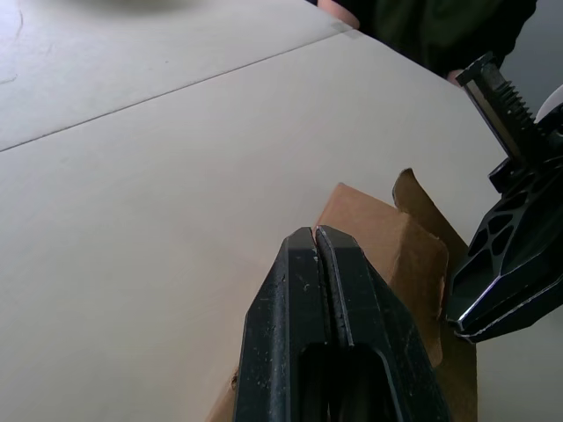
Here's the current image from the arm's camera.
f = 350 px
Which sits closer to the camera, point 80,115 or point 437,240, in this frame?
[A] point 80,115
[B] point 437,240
[B] point 437,240
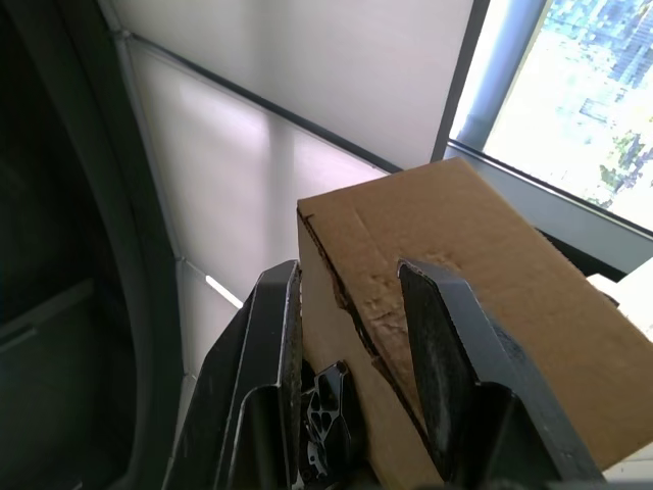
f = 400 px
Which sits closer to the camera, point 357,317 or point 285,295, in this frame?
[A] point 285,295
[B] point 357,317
[A] point 285,295
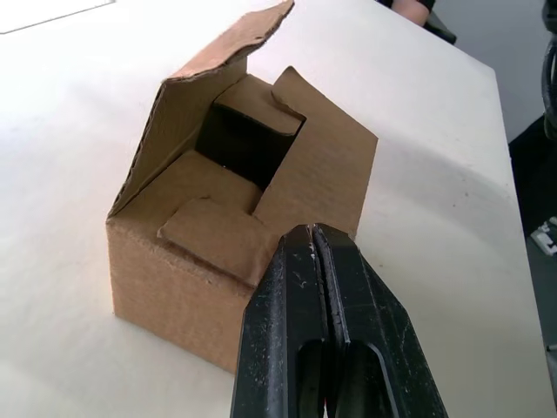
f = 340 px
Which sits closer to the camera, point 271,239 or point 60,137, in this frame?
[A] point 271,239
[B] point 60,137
[A] point 271,239
